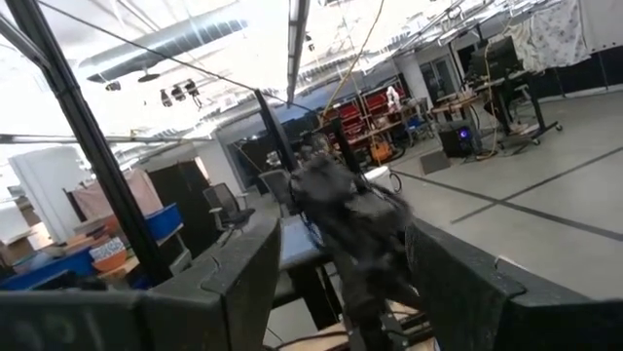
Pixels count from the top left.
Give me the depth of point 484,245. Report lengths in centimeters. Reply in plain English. Measured from the camera, point 484,245 is 274.2 cm away.
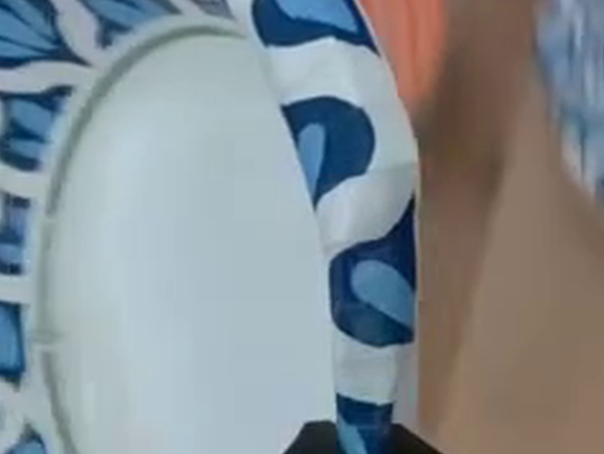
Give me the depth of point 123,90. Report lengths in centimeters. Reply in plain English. Measured from the camera, point 123,90 is 18.9 cm away.
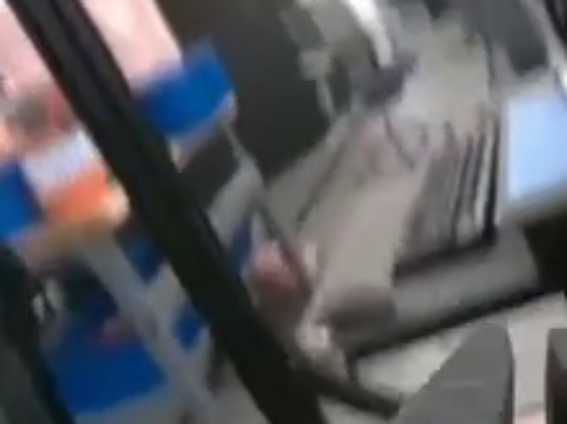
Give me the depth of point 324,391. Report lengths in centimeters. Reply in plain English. Measured from the camera, point 324,391 is 71.9 cm away.
